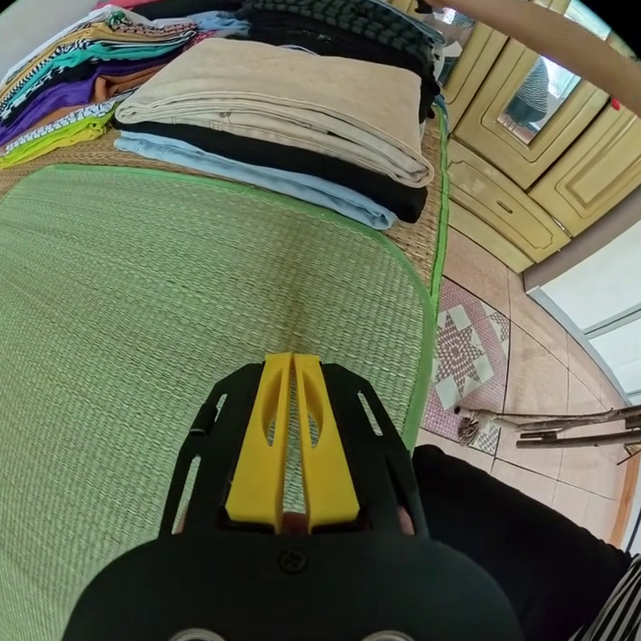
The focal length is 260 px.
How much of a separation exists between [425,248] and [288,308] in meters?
0.203

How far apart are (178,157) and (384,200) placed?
0.296 metres

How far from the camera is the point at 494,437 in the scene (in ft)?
3.350

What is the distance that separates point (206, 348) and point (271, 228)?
6.15 inches

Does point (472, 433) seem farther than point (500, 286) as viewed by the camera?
No

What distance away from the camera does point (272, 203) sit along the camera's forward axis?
1.010ft

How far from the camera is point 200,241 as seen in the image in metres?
0.270

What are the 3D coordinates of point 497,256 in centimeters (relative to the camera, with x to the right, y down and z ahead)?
(111.5, -44.4, 142.8)

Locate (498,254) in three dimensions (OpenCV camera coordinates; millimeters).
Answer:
(1112, -452, 1412)

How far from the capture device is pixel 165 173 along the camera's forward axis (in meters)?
0.307

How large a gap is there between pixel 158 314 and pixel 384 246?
26.5 centimetres

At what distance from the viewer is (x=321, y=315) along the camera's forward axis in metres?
0.255

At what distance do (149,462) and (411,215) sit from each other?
0.384 metres

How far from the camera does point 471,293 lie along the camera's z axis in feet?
4.193

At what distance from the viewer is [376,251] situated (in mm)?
302

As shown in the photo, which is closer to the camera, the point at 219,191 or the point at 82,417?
the point at 82,417

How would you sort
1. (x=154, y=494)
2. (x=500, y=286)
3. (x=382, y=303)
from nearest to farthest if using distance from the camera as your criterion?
(x=154, y=494), (x=382, y=303), (x=500, y=286)

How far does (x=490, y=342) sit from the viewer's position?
1.197m

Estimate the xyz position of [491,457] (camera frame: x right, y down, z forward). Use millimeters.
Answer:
(848, 611, 983)

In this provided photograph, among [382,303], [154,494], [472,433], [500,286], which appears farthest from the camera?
[500,286]

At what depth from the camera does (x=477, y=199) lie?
46.78 inches

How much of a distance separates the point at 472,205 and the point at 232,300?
1.486 metres

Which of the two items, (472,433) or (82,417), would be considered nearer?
(82,417)
